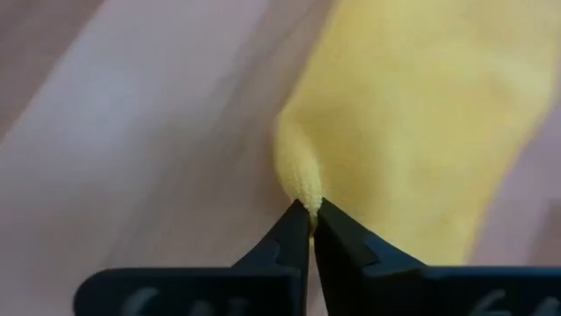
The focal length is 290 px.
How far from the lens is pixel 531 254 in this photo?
18.9cm

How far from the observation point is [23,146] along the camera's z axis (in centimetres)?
9.0

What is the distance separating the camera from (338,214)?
8.8 cm

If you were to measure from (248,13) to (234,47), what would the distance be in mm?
15

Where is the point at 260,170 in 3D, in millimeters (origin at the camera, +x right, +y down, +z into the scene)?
(-8, 5, 119)

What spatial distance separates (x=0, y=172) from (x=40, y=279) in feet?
0.121

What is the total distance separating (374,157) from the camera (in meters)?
0.128

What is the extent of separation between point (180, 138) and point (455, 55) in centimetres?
13.9

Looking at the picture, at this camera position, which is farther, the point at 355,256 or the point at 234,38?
the point at 234,38

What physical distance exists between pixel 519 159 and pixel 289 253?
19.0cm

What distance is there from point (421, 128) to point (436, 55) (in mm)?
37

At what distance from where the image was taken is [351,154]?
12.5cm

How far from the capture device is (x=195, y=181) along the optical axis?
11.0cm

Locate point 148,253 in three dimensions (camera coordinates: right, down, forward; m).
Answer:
(-0.049, 0.035, 0.105)

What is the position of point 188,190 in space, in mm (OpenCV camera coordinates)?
(-35, 12, 109)

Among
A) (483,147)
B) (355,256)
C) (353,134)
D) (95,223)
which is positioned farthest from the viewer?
(483,147)

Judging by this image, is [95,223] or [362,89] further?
[362,89]

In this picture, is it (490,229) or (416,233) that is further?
(490,229)

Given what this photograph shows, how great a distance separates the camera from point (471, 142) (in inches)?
5.94

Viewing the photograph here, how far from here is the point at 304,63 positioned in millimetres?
123

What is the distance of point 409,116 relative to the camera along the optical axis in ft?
0.444

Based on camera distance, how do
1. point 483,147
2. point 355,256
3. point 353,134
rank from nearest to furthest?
point 355,256
point 353,134
point 483,147

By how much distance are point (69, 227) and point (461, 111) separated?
179 millimetres
